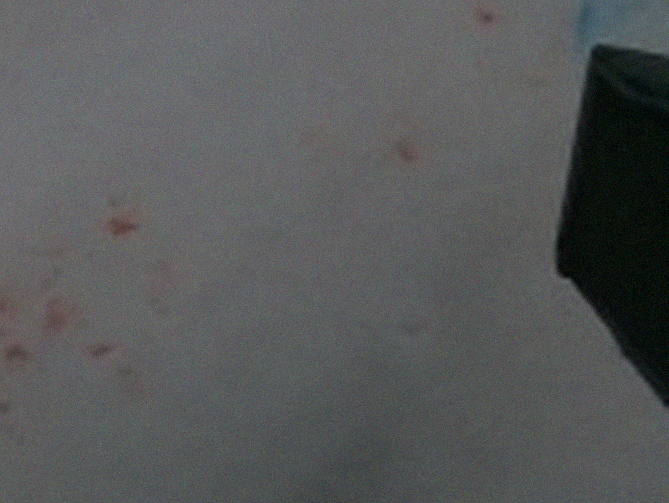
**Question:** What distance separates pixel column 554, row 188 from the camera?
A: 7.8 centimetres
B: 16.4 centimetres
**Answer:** B

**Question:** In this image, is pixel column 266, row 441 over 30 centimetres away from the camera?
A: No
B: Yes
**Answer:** A

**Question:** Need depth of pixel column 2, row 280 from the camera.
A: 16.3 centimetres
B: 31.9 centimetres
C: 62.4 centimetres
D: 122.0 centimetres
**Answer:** A

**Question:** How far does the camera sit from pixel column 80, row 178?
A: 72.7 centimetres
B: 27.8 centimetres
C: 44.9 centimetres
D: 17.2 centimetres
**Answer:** D

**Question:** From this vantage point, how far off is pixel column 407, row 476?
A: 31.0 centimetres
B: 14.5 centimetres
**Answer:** B

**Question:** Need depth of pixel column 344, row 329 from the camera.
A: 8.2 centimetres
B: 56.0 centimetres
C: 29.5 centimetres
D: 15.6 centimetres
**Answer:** D

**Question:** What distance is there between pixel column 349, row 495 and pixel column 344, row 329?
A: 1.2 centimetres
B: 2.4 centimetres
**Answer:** B

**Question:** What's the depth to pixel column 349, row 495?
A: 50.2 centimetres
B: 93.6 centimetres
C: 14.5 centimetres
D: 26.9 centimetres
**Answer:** C

